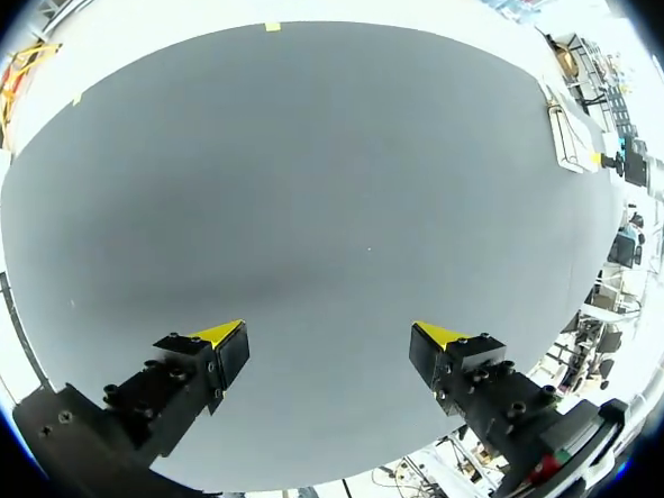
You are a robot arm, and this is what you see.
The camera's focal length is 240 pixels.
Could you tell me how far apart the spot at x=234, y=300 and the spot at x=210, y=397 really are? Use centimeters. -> 14.7 cm
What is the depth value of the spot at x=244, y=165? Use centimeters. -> 19.1 cm
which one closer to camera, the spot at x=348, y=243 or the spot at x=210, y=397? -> The spot at x=210, y=397
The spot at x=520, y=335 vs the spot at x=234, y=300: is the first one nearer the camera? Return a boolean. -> False
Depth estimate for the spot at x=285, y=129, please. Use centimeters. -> 19.4 cm
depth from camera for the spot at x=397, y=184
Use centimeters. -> 22.6 cm
